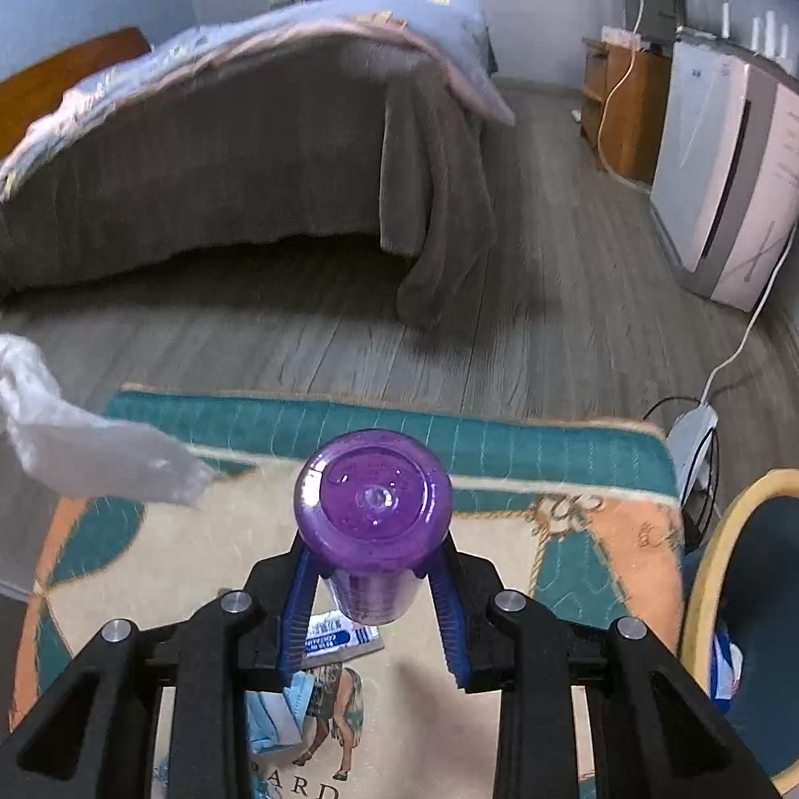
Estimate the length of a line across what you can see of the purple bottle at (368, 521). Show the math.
Real size ≈ 3.0 cm
Endpoints: (296, 483), (431, 554)
Size in the image = √((431 − 296)² + (554 − 483)²) = 153 px
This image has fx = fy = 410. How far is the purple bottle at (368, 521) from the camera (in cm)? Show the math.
Depth = focal length × real size / size in the image = 410 × 3.0 / 153 = 8.0 cm
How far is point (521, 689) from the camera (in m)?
0.053
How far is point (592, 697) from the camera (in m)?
0.060
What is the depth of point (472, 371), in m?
0.615
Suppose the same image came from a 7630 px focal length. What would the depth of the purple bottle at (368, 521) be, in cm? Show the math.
Depth = focal length × real size / size in the image = 7630 × 3.0 / 153 = 149.6 cm
